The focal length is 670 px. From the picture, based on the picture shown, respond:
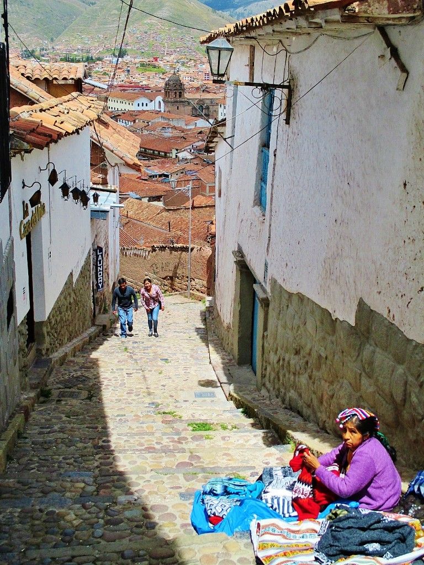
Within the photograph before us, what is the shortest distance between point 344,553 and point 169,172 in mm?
64531

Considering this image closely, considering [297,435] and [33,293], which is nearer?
[297,435]

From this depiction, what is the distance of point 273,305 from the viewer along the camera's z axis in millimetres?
8680

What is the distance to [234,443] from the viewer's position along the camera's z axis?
6.97m

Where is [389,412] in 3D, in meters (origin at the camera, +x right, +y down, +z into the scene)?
(1.32, 0.97, 5.02)

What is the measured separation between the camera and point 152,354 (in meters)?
13.2

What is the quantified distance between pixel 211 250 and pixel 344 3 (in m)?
23.0

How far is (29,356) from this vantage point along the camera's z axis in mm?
9523

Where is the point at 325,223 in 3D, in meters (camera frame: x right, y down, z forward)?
(1.08, -0.56, 6.41)

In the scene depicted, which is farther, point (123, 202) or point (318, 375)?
point (123, 202)

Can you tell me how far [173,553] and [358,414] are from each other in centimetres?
144

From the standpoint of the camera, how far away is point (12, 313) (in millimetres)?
7730

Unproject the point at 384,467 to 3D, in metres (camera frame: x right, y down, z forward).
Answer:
(1.07, 1.15, 4.18)

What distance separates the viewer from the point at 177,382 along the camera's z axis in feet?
36.3

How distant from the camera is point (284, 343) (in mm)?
8141

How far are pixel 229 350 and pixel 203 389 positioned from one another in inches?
86.0

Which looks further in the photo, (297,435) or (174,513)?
(297,435)

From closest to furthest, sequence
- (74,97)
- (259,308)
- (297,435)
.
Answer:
1. (297,435)
2. (259,308)
3. (74,97)

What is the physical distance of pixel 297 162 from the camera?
7551mm

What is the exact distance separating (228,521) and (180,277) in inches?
924

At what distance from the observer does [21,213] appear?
816 centimetres

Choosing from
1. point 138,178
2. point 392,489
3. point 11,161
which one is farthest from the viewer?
point 138,178

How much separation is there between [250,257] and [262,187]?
1138mm
